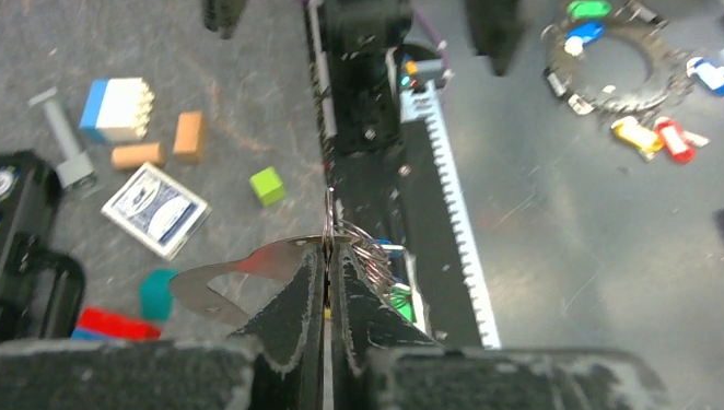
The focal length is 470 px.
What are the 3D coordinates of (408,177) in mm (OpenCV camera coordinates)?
(47, -29, 494)

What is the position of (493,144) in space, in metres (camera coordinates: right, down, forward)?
(0.140, -0.064, 0.512)

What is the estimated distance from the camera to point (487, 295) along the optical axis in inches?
17.53

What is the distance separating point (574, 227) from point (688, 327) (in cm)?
12.4

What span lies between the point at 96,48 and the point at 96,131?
152 mm

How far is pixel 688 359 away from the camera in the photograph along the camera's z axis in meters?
0.421

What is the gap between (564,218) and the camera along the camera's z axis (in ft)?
1.564

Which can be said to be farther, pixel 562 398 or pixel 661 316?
pixel 661 316

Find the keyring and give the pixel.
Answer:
(375, 261)

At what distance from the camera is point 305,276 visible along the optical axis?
4.33 inches

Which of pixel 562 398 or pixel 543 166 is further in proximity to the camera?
pixel 543 166

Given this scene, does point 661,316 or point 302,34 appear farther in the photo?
point 302,34

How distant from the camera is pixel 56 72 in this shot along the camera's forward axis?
1.837ft

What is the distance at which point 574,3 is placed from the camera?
58.8 centimetres

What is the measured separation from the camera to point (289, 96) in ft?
1.774

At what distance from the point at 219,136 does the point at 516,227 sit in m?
0.330

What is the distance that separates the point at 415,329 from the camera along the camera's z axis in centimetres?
8.3

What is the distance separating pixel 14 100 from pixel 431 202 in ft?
1.677
